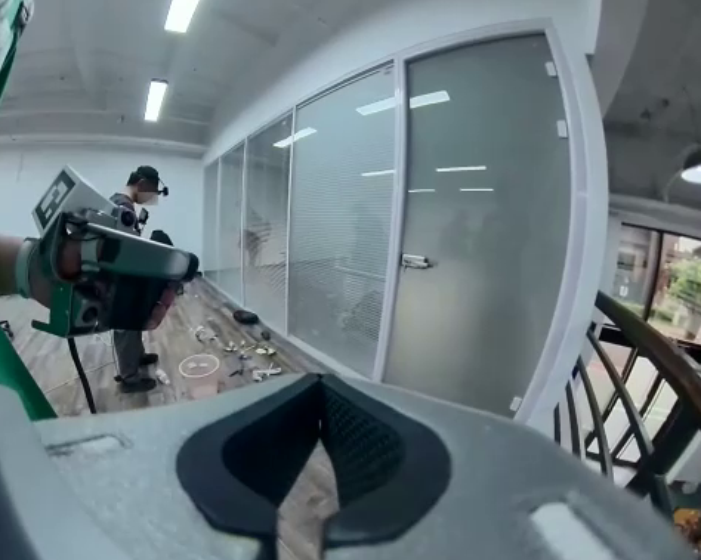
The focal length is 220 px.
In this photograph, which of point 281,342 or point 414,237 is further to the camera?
point 281,342

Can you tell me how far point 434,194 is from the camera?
1.16 metres

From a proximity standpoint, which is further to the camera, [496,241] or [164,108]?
[164,108]

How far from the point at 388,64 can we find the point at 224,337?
2735 mm

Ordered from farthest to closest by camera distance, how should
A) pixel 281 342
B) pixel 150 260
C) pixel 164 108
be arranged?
pixel 164 108 > pixel 281 342 > pixel 150 260

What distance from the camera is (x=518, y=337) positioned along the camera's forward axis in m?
0.98

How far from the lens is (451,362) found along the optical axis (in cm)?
122.5

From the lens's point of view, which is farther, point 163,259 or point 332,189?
point 332,189

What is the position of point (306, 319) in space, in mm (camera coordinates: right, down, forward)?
(-388, 364, 1973)

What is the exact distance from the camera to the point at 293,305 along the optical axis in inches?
81.49

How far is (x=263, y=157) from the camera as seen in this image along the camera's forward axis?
2.11 meters

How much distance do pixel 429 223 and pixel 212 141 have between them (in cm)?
421.3

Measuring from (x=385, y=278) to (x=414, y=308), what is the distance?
0.26 m

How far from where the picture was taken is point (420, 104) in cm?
108.7

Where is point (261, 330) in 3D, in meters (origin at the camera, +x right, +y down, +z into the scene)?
(-0.976, 0.570, 2.321)

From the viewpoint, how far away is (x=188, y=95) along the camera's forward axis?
8.166 feet

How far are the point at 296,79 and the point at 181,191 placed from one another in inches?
130.21

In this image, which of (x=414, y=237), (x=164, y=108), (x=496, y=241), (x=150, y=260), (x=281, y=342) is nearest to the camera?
(x=150, y=260)

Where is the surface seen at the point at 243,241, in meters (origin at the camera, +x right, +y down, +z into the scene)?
(-1.360, -0.482, 2.601)

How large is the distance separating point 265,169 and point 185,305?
217.6cm

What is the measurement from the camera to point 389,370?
1.51 metres

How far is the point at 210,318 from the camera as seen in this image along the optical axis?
7.912 ft

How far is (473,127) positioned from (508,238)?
591mm
